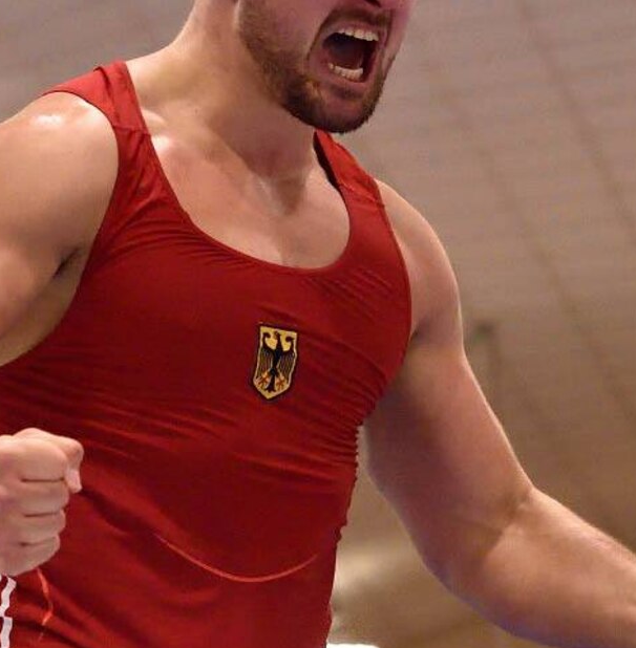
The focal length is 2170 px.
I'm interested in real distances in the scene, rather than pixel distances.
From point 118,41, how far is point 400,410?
284 inches

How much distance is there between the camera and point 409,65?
10.6m

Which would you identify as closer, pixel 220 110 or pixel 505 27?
pixel 220 110

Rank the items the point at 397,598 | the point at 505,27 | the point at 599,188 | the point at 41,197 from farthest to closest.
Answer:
the point at 397,598 > the point at 599,188 > the point at 505,27 > the point at 41,197

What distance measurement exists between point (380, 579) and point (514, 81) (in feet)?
31.0

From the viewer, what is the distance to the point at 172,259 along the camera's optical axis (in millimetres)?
2460

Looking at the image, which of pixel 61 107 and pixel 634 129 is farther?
pixel 634 129

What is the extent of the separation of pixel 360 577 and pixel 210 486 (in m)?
17.0

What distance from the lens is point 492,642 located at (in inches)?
855

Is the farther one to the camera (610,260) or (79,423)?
(610,260)

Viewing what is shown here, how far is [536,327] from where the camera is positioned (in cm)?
1456

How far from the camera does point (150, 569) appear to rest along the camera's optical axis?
2436mm

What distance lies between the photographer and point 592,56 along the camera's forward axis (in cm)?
1062

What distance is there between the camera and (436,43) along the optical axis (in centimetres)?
1036

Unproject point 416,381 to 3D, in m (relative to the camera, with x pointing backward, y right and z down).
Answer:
(-2.85, 0.13, 0.08)

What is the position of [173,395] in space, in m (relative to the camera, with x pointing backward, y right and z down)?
(-2.46, -0.16, 0.08)

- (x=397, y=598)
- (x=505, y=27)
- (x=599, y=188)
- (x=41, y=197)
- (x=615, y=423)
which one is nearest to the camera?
(x=41, y=197)

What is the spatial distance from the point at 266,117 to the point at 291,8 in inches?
6.0

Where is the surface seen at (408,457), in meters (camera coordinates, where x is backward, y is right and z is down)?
(-2.94, 0.12, 0.18)

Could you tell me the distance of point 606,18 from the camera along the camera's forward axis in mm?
10168

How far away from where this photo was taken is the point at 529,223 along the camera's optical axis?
12823mm

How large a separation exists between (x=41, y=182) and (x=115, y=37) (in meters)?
7.57

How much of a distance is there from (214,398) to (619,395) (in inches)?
545
